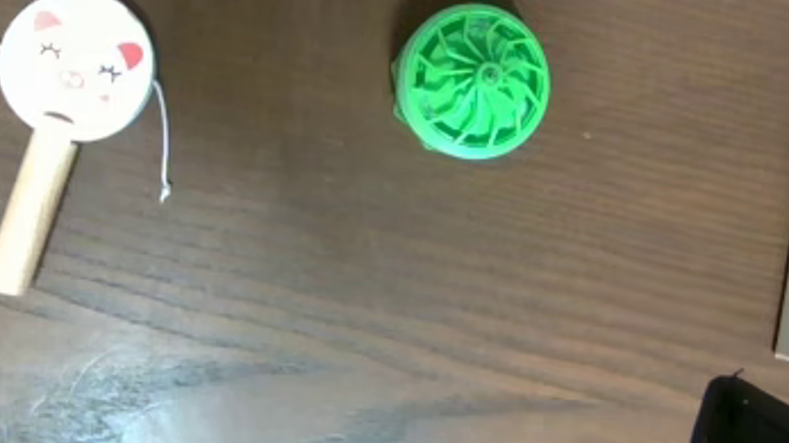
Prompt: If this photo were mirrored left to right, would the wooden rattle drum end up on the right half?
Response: yes

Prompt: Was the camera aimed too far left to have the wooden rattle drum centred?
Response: no

